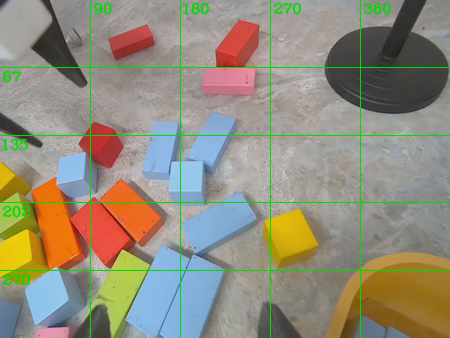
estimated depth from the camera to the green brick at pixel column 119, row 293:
23.9 cm
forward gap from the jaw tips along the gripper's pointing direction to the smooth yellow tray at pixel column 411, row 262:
6.4 cm
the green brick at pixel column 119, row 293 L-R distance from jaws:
left 5.4 cm
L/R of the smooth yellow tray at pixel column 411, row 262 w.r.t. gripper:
right
